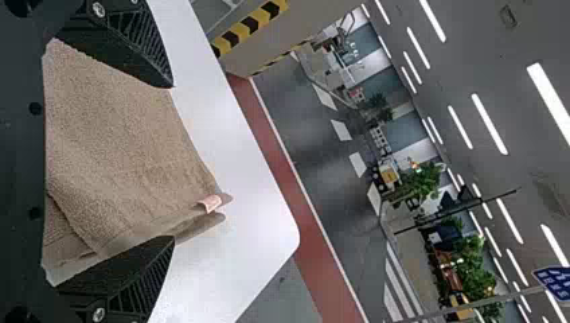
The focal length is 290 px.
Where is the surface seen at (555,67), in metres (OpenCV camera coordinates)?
(2.695, -0.933, 2.933)

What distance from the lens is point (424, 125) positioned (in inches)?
550.97

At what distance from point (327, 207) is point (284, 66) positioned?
2806 millimetres

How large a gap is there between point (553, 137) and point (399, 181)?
16.839ft

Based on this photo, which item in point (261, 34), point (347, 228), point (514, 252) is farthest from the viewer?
point (514, 252)

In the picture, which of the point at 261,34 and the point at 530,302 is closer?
the point at 261,34

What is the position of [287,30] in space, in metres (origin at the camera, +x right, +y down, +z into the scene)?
(-0.020, -1.108, 2.483)

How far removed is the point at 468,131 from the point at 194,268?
27.668 ft

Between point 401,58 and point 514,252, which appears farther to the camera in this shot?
point 401,58

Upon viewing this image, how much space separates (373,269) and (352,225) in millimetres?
681

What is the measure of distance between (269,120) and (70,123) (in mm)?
3121

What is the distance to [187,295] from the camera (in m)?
0.278

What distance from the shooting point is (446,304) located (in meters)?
8.009

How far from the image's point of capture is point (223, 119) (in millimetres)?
493

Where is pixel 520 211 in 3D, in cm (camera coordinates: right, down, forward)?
(500.6, 111.8, 625.1)

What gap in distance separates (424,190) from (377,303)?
5470 millimetres

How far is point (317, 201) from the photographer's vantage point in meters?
3.560

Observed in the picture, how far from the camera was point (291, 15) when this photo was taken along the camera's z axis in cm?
228.7

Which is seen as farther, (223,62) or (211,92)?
(223,62)

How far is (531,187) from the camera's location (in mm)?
5065

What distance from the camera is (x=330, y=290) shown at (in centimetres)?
276.8

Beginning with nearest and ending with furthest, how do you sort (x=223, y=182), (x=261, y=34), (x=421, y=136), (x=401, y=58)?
(x=223, y=182) → (x=261, y=34) → (x=401, y=58) → (x=421, y=136)

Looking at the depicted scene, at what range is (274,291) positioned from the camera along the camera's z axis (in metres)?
1.994
